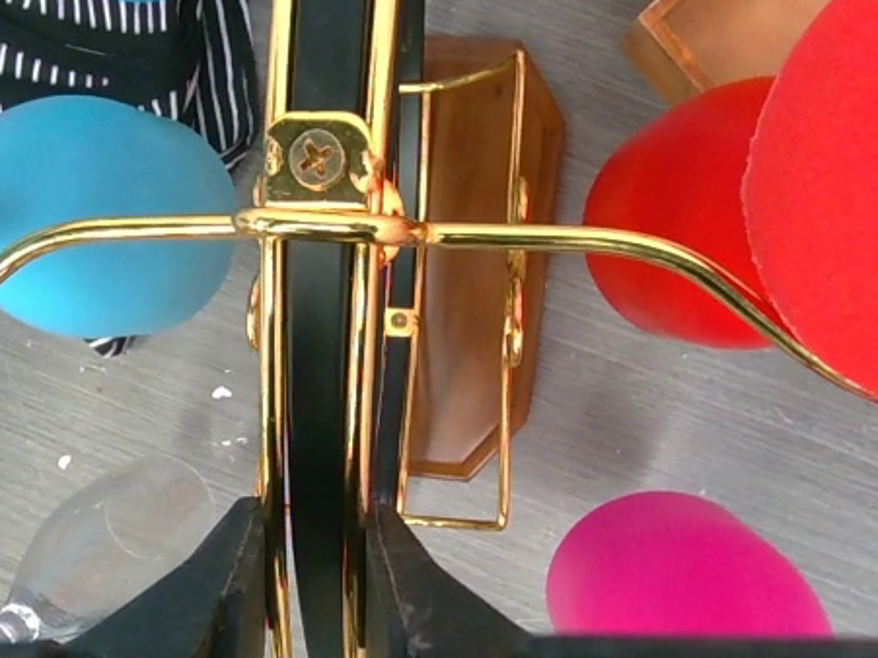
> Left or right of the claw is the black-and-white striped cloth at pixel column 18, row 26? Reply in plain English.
The black-and-white striped cloth at pixel column 18, row 26 is positioned to the gripper's left.
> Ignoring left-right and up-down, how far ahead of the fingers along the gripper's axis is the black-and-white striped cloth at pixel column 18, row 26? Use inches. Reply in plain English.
Moving straight along its axis, the tool tip reaches the level of the black-and-white striped cloth at pixel column 18, row 26 after 12.5 in.
